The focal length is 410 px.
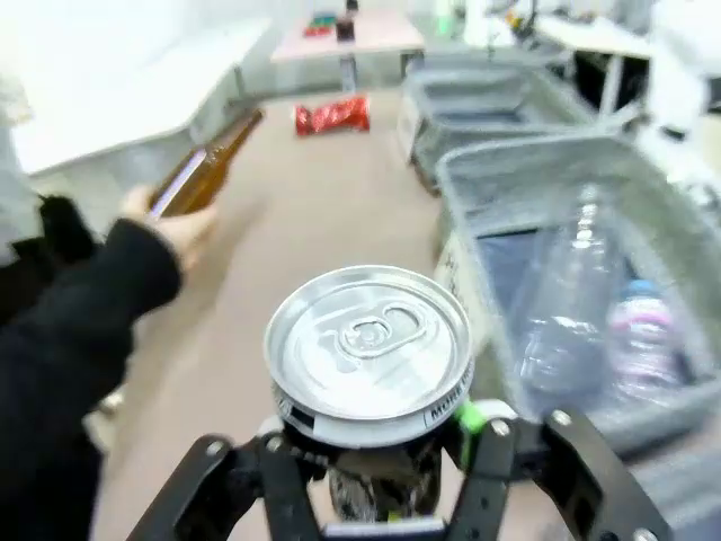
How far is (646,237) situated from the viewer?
1.150 ft

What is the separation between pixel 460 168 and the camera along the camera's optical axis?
1.238ft

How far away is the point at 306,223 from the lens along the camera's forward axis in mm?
470

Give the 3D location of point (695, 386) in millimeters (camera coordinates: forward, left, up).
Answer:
(252, -281, -92)

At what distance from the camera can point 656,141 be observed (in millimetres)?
575

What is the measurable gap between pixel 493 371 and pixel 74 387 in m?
0.30

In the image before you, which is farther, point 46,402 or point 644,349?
point 644,349

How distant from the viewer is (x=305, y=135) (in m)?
0.63

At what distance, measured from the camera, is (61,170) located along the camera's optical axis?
2.638 feet

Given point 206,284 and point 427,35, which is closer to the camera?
point 206,284

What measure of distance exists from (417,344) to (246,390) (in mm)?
257

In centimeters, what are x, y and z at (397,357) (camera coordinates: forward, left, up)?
(10.5, -0.9, -2.1)

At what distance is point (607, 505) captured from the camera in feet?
0.22

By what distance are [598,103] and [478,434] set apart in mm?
2238

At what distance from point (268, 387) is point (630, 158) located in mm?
418

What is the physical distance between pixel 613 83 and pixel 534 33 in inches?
17.01

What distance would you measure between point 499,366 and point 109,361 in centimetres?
28.4

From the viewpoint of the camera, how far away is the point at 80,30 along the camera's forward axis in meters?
1.15

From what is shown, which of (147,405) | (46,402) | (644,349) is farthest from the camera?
(147,405)

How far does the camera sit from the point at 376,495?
112mm

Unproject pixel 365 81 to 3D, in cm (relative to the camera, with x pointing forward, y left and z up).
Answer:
(271.2, -3.0, 139.7)

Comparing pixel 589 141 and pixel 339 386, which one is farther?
pixel 589 141

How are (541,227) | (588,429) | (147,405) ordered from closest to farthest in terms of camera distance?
(588,429)
(147,405)
(541,227)
